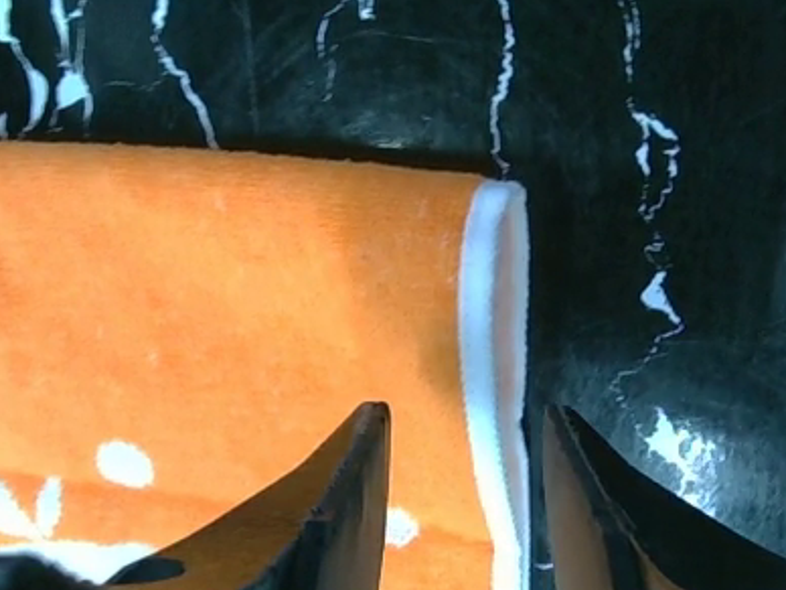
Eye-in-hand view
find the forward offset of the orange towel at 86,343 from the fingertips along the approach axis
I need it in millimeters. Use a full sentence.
The fingertips would come level with the orange towel at 86,343 after a forward move of 41 mm.
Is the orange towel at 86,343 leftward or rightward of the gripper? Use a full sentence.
Measured against the claw, the orange towel at 86,343 lies left.
